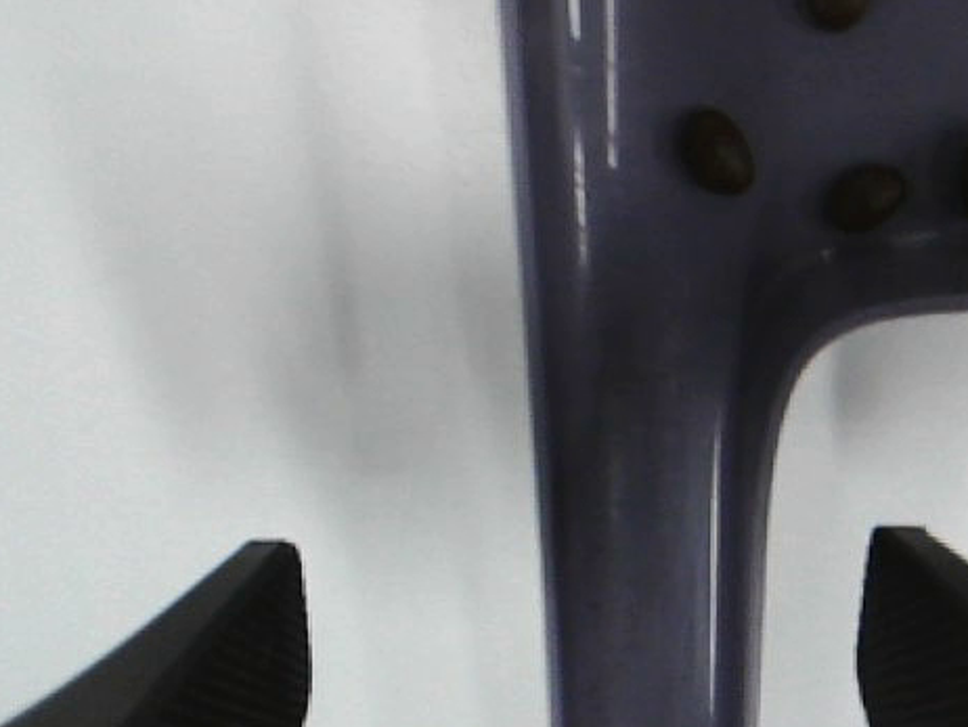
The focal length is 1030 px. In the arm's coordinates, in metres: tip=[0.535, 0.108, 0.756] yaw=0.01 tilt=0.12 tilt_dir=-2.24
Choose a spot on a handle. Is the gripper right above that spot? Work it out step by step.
Handle: pixel (633, 573)
Going straight down, the gripper lands at: (588, 480)
Offset right in the image ≈ 0.007 m
Offset up in the image ≈ -0.014 m
Image right, in the arm's axes = (cos(yaw), sin(yaw)) = (cos(0.01), sin(0.01)) = (1.000, 0.010)
Image up, in the arm's axes = (-sin(yaw), cos(yaw)) = (-0.010, 1.000)
Move = offset right × image right + offset up × image up = 0.007 × (1.000, 0.010) + (-0.014) × (-0.010, 1.000) = (0.007, -0.014) m
New position = tip + move = (0.535, 0.108) + (0.007, -0.014) = (0.542, 0.094) m
Length of the move = √(0.007² + (-0.014)²) = 0.016 m
Lined up (within 0.02 m)? 0.016 < 0.02, so yes
